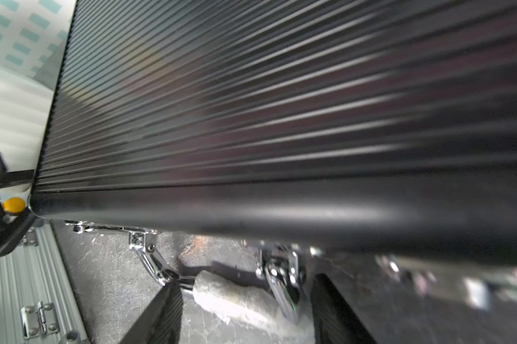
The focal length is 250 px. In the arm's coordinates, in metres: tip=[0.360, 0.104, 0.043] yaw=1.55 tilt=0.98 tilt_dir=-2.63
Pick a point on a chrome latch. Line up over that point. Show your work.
Chrome latch: at (281, 279)
Spot straight below the gripper: (273, 294)
Offset right in the picture ≈ 0.005 m
Offset up in the picture ≈ 0.007 m
Picture right, in the arm's axes = (cos(yaw), sin(yaw)) = (cos(1.55), sin(1.55)) = (0.021, 1.000)
Picture up, in the arm's axes = (-sin(yaw), cos(yaw)) = (-1.000, 0.021)
Move = offset right * picture right + offset up * picture up = 0.005 * (0.021, 1.000) + 0.007 * (-1.000, 0.021) = (-0.007, 0.005) m
New position = tip + move = (0.360, 0.104) + (-0.007, 0.005) = (0.353, 0.109) m
Length of the move = sqrt((-0.007)^2 + 0.005^2) = 0.009 m
Lined up before the move (within 0.02 m)? 0.009 < 0.02, so yes
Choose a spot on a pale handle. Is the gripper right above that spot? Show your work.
Pale handle: at (227, 298)
Spot straight below the gripper: (273, 294)
Offset right in the picture ≈ -0.028 m
Offset up in the picture ≈ -0.004 m
Picture right, in the arm's axes = (cos(yaw), sin(yaw)) = (cos(1.55), sin(1.55)) = (0.021, 1.000)
Picture up, in the arm's axes = (-sin(yaw), cos(yaw)) = (-1.000, 0.021)
Move = offset right * picture right + offset up * picture up = -0.028 * (0.021, 1.000) + (-0.004) * (-1.000, 0.021) = (0.003, -0.028) m
New position = tip + move = (0.360, 0.104) + (0.003, -0.028) = (0.363, 0.076) m
Length of the move = sqrt(0.003^2 + (-0.028)^2) = 0.028 m
Lined up (within 0.02 m)? 0.028 >= 0.02, so no
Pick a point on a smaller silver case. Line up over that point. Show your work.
Smaller silver case: at (22, 290)
Spot straight below the gripper: (273, 294)
Offset right in the picture ≈ -0.241 m
Offset up in the picture ≈ -0.015 m
Picture right, in the arm's axes = (cos(yaw), sin(yaw)) = (cos(1.55), sin(1.55)) = (0.021, 1.000)
Picture up, in the arm's axes = (-sin(yaw), cos(yaw)) = (-1.000, 0.021)
Move = offset right * picture right + offset up * picture up = -0.241 * (0.021, 1.000) + (-0.015) * (-1.000, 0.021) = (0.010, -0.241) m
New position = tip + move = (0.360, 0.104) + (0.010, -0.241) = (0.370, -0.137) m
Length of the move = sqrt(0.010^2 + (-0.241)^2) = 0.241 m
Lined up before the move (within 0.02 m)? 0.241 >= 0.02, so no
